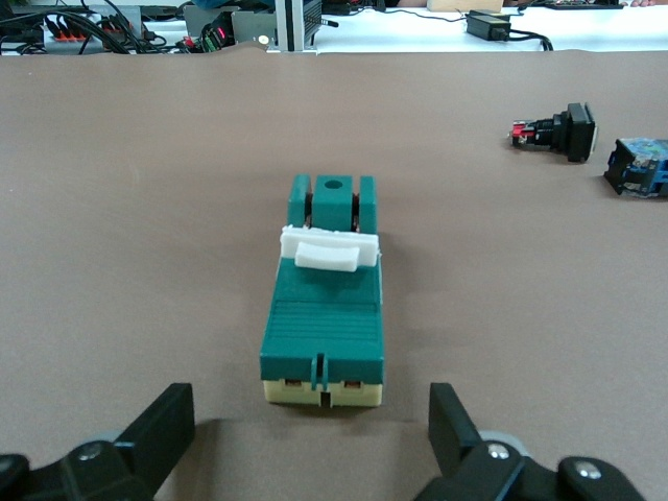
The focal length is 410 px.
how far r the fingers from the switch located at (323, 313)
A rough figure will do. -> Distance is 0.04 metres.
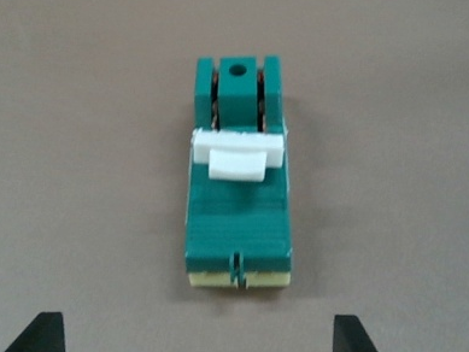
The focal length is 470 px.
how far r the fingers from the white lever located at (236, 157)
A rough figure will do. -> Distance is 0.07 metres.
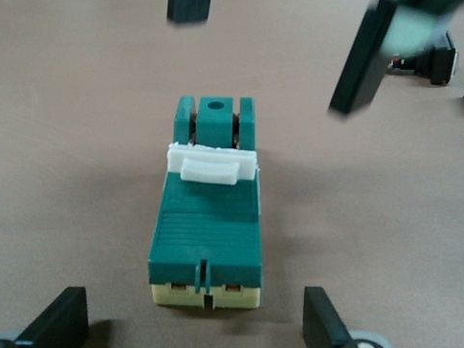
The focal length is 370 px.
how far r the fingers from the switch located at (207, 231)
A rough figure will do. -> Distance is 0.04 metres.
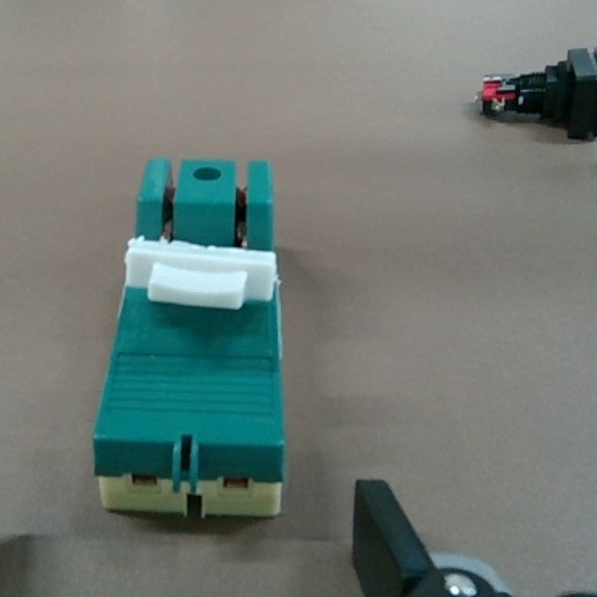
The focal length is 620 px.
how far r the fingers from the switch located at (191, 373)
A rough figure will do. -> Distance is 0.04 metres.
